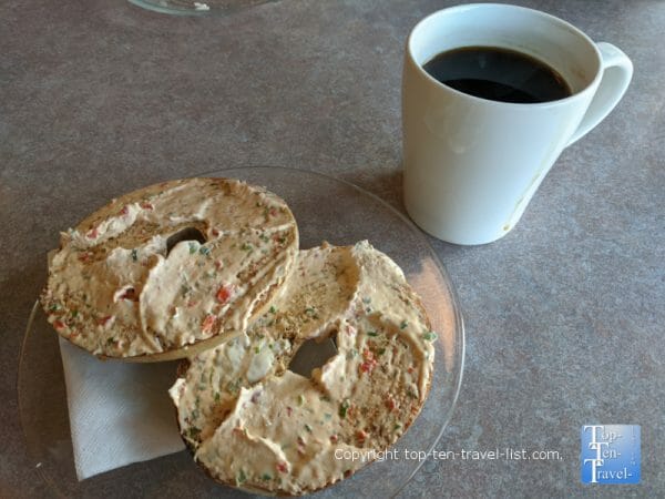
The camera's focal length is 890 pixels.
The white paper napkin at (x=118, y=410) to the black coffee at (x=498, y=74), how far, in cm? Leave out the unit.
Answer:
22.7
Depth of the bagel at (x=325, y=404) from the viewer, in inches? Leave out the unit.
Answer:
14.2
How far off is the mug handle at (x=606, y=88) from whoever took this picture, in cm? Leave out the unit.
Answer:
41.2
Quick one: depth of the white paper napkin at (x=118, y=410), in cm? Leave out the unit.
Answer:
37.4
